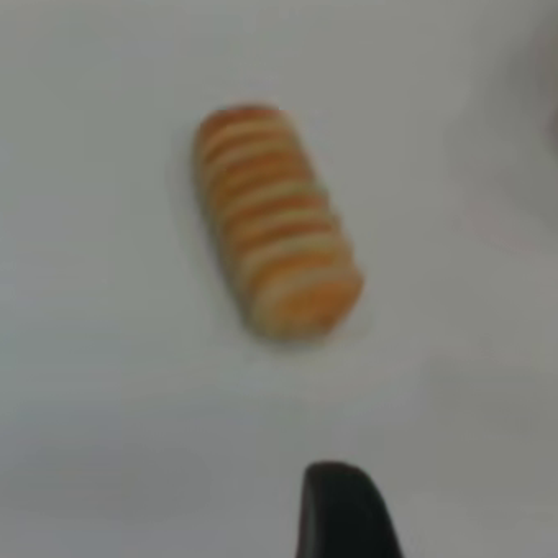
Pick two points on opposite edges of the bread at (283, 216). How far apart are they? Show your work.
Real size ≈ 6.4 cm
Edge pixels: (216, 247), (328, 197)
Size in the image = sqrt((328 - 216)^2 + (247 - 197)^2) = 123 px
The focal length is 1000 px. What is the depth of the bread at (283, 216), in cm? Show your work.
Distance from the camera = focal length * real size / size in the image = 1000 * 6.4 / 123 = 52.0 cm
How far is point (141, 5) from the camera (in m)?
0.660
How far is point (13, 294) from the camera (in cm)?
53.7
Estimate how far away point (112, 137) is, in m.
0.598
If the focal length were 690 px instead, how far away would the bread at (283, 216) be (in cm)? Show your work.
Distance from the camera = focal length * real size / size in the image = 690 * 6.4 / 123 = 35.9 cm
